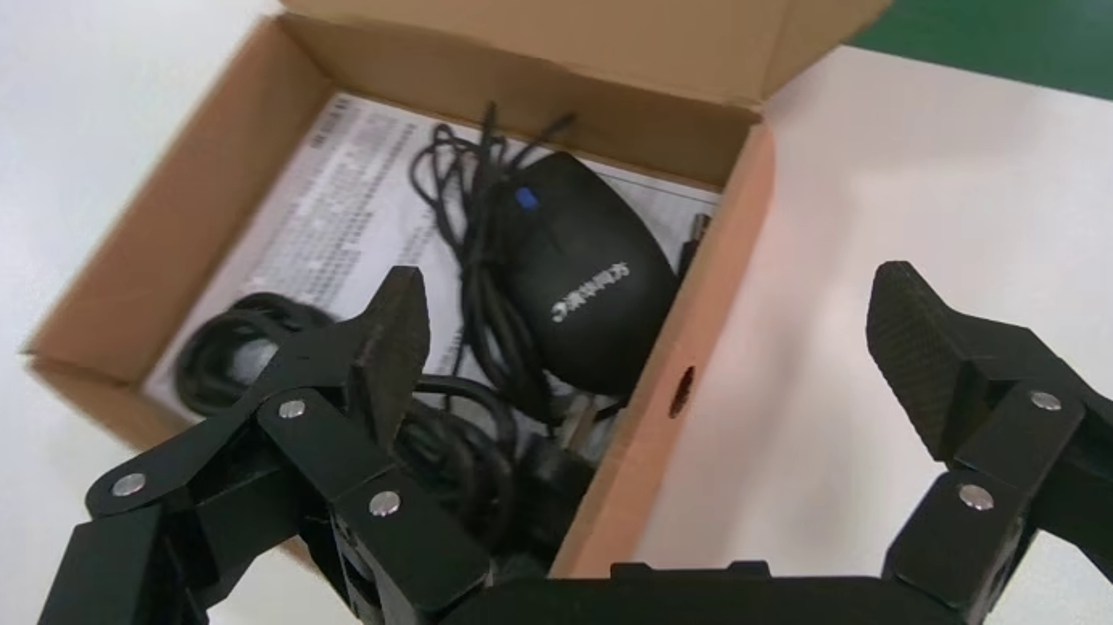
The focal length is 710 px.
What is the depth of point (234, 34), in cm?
41.5
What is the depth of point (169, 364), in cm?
32.1
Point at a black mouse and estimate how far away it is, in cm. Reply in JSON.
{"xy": [588, 277], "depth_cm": 24.8}
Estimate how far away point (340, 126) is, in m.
0.362
